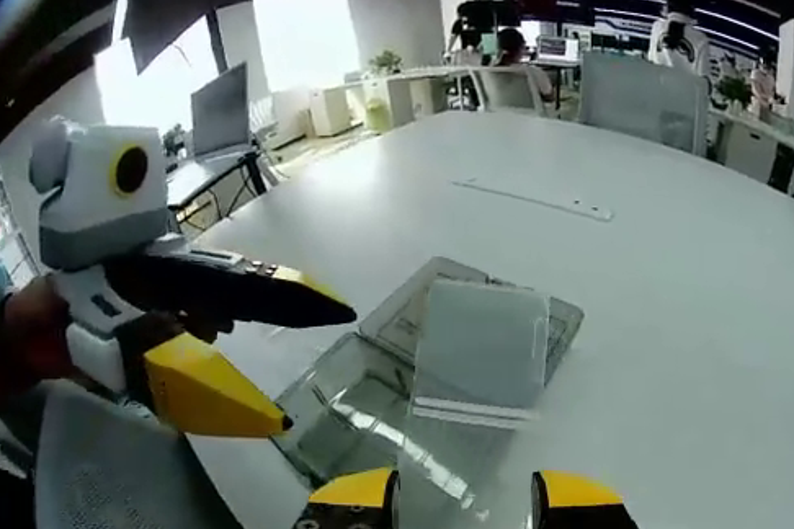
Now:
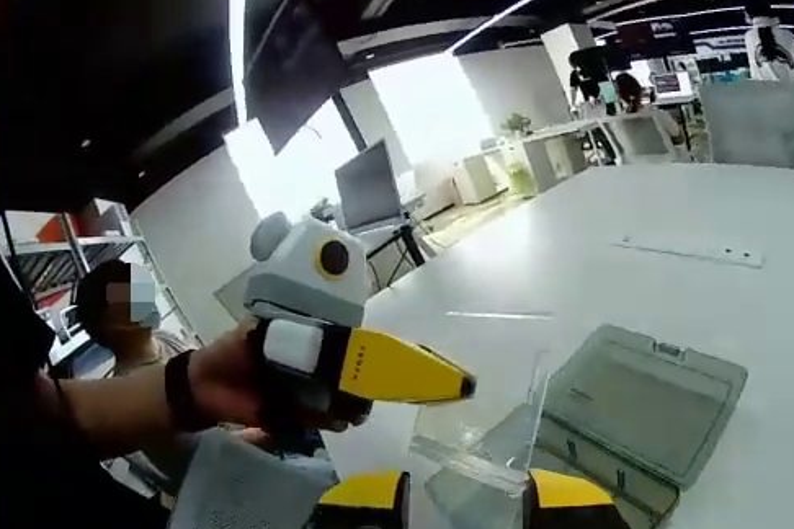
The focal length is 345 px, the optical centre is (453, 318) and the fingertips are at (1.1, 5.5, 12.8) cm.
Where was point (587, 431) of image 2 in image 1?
[416, 361]
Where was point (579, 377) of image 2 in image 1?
[406, 308]
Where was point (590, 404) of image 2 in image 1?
[417, 333]
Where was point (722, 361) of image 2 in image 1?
[558, 301]
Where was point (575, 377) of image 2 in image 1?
[402, 308]
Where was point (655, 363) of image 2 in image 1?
[487, 297]
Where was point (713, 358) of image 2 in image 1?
[548, 297]
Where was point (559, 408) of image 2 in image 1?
[387, 338]
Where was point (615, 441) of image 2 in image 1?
[446, 372]
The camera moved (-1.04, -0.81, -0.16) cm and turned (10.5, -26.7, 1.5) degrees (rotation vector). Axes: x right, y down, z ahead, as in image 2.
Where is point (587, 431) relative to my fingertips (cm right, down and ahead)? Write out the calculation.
Match in image 1: (416, 361)
Lens distortion: too large to triangulate
Depth by eye ≈ 24.4 cm
Right of the camera ≈ 10.4 cm
Down from the camera ≈ 8.8 cm
From the fingertips = (right, down, depth) − fingertips = (10.4, 8.8, 24.4) − (1.1, 5.5, 12.8) = (9.3, 3.3, 11.6) cm
Is that point where the fingertips would close? no
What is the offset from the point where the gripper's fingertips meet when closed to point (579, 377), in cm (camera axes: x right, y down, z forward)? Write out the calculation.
Match in image 1: (406, 308)
Lens distortion: small
Without the rotation = (406, 308) rotated by (-10.5, 26.7, -1.5) degrees = (573, 373)
Parallax in x = 573 − 579 = -6 px, too small to triangulate
Depth by eye ≈ 30.7 cm
Right of the camera ≈ 11.9 cm
Down from the camera ≈ 5.6 cm
From the fingertips = (right, down, depth) − fingertips = (11.9, 5.6, 30.7) − (1.1, 5.5, 12.8) = (10.8, 0.1, 17.9) cm
Is that point where the fingertips would close? no
